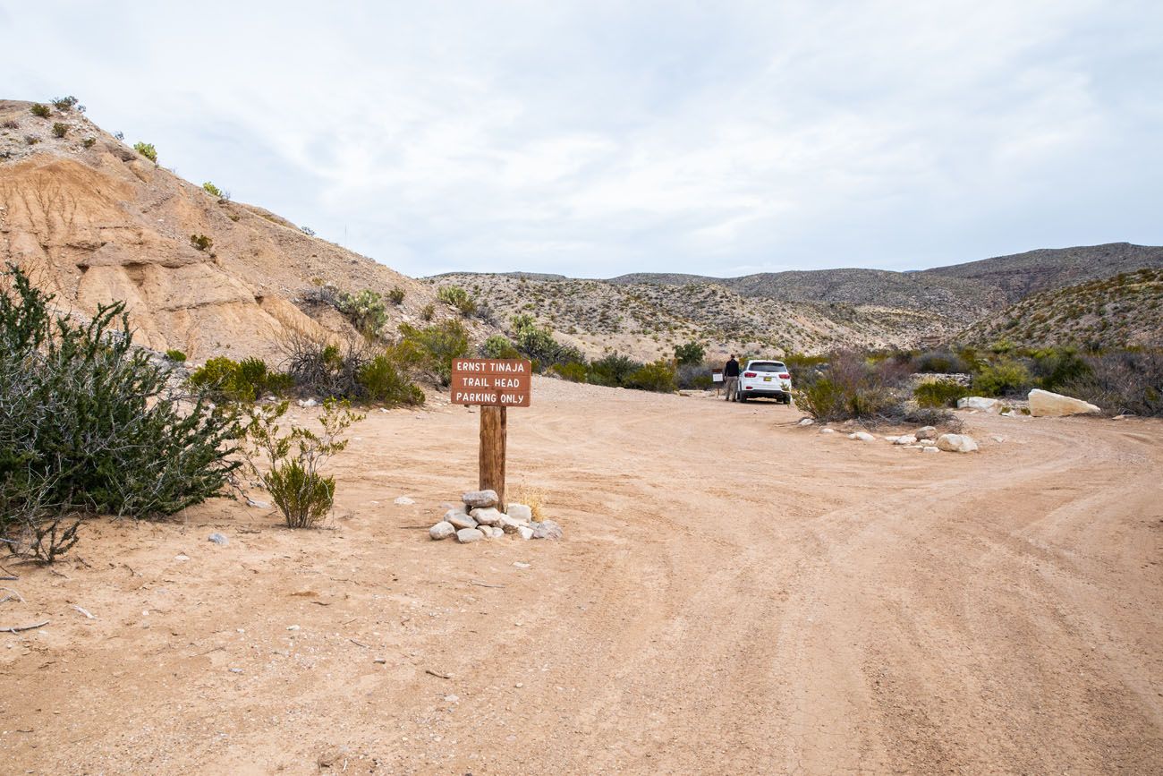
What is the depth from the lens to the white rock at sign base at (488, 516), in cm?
643.0
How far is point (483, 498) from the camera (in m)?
6.582
